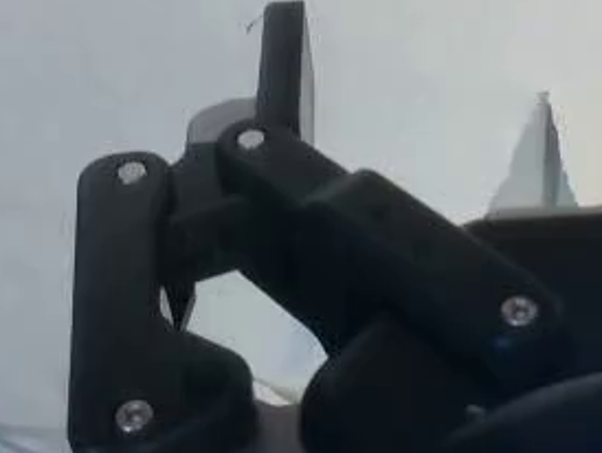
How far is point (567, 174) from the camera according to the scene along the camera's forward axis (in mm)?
720

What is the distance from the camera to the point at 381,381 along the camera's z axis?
0.454ft

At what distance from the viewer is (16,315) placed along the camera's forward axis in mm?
844

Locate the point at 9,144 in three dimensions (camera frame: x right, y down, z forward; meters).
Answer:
(-0.157, -0.045, 0.732)

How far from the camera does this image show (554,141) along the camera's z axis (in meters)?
0.709

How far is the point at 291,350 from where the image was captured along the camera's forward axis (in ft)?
2.830

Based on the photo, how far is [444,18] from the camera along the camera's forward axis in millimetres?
659

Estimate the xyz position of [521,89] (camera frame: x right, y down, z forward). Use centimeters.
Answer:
(11.5, -7.2, 69.0)

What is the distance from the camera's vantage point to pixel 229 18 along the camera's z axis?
0.663 meters

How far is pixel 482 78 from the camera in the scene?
0.686m

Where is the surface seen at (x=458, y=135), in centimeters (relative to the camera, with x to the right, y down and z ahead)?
(8.5, -4.9, 71.6)

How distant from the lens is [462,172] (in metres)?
0.737
